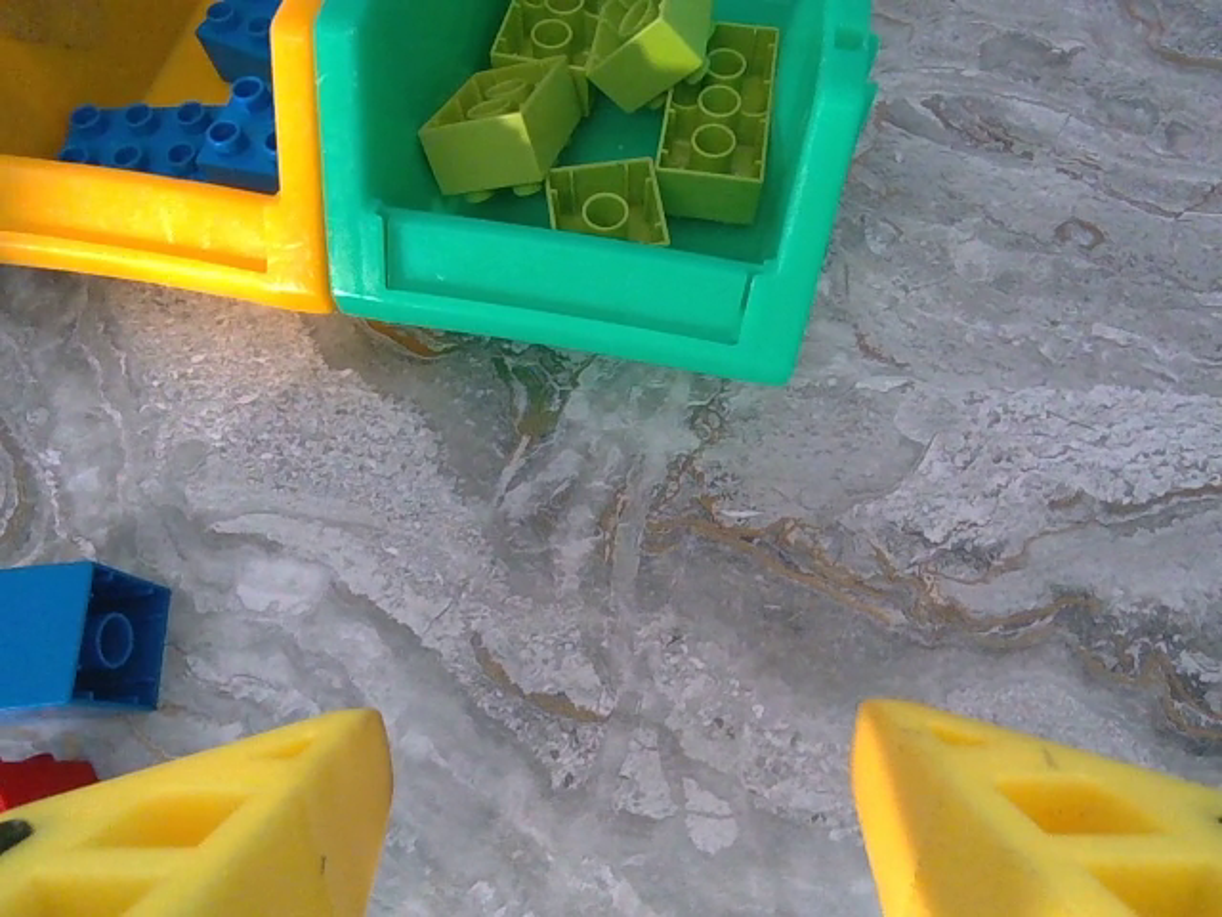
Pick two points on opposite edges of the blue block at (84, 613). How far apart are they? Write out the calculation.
Real size ~ 3.2 cm
Opposite edges: (83, 705), (86, 562)
Size in the image = sqrt((86 - 83)**2 + (705 - 562)**2) = 143 px
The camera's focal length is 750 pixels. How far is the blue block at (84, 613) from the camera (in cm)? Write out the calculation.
Depth = focal length * real size / size in the image = 750 * 3.2 / 143 = 16.8 cm
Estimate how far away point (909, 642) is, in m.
0.188
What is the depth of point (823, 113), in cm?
15.6
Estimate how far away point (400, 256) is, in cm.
18.6
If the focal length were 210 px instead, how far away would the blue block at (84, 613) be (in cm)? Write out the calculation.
Depth = focal length * real size / size in the image = 210 * 3.2 / 143 = 4.7 cm
